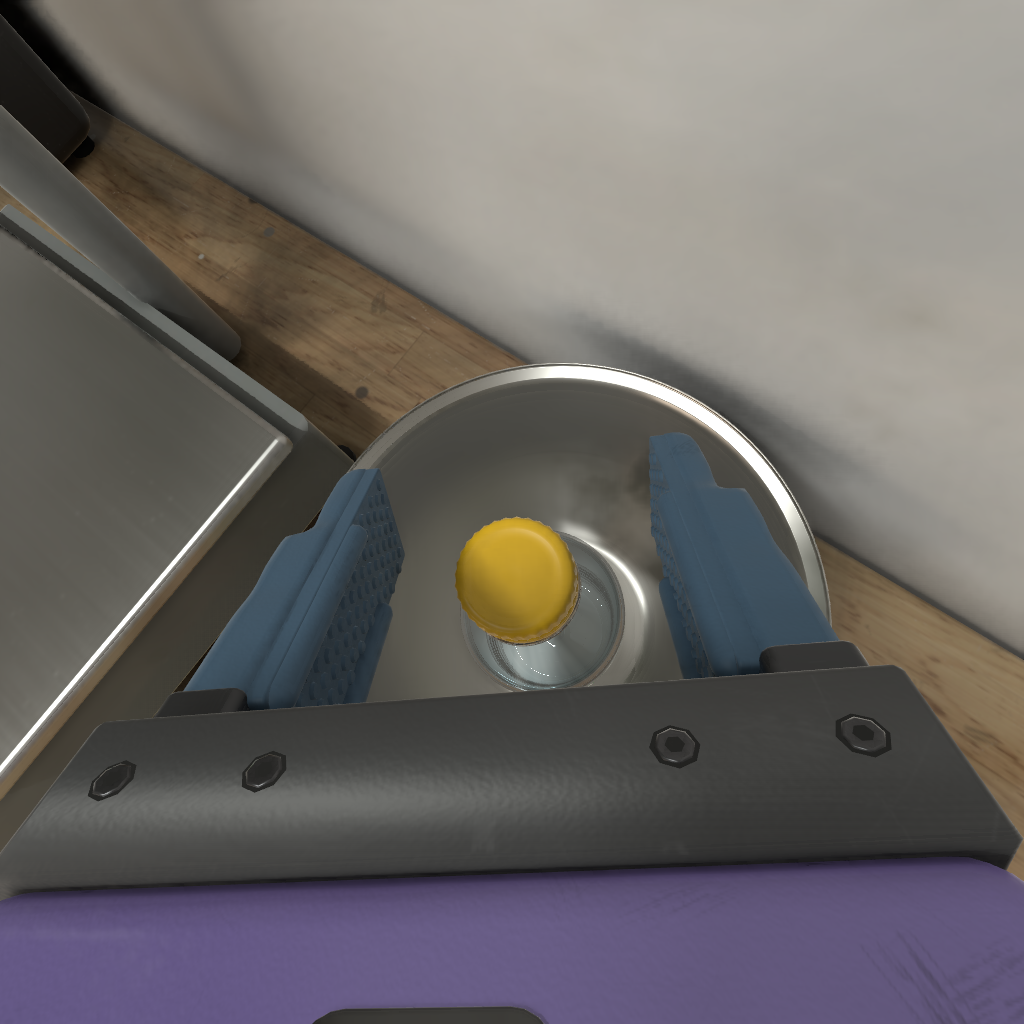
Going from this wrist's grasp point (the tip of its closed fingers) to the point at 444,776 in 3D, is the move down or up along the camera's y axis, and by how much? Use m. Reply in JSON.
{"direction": "down", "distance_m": 0.030}

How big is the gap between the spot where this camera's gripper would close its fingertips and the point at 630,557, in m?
0.218

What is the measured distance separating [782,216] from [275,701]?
196 mm

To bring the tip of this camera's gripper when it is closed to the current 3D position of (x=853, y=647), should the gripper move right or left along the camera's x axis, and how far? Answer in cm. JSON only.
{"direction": "right", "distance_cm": 4.3}

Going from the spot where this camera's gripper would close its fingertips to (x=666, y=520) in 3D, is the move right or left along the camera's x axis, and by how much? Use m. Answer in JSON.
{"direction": "right", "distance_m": 0.028}

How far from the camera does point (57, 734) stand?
0.982 ft

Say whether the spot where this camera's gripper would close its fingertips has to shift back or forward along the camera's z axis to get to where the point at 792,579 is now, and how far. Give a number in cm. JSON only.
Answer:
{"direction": "back", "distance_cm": 6.3}

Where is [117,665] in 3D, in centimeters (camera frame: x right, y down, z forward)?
(-20.7, 8.0, 30.7)

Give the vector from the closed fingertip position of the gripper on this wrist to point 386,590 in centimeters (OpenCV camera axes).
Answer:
(-3.2, 2.3, -1.1)

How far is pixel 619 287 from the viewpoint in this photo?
0.271 meters

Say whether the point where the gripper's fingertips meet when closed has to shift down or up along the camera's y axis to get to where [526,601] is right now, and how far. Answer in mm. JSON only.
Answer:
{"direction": "down", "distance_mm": 25}

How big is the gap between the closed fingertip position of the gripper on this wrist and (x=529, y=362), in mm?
281

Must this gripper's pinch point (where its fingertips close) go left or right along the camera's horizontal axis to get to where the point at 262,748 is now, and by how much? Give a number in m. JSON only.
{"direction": "left", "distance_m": 0.030}

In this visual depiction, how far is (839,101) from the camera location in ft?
0.479

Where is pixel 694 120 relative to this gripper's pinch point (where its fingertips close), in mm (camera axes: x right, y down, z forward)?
(53, -114, 22)

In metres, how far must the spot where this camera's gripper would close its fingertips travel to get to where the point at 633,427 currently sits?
0.179

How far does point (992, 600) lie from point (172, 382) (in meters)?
0.442

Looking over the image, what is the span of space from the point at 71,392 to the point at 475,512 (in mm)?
234

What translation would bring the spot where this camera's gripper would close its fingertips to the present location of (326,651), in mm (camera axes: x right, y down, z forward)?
(-36, 29, -46)

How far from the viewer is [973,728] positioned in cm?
31.4
